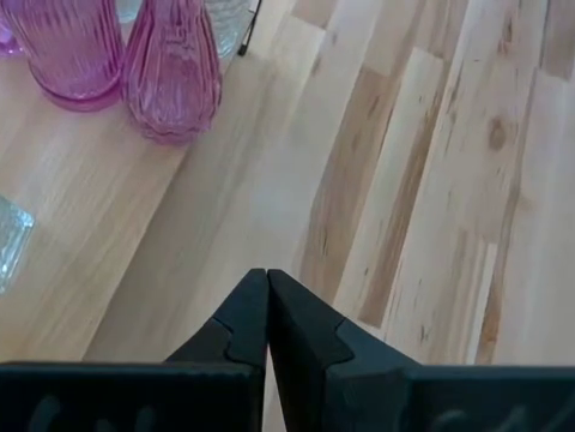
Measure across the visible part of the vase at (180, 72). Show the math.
Actual span ≈ 5.7 cm
Opposite edges: (123, 72), (219, 72)
Span in the image = 219 − 123 = 96 px
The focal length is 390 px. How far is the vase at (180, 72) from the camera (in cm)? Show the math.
Distance = focal length × actual span ÷ span in the image = 390 × 5.7 ÷ 96 = 23.2 cm
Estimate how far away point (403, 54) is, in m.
0.386
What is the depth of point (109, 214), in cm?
26.0
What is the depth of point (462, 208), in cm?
35.6
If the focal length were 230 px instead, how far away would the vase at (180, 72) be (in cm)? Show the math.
Distance = focal length × actual span ÷ span in the image = 230 × 5.7 ÷ 96 = 13.7 cm
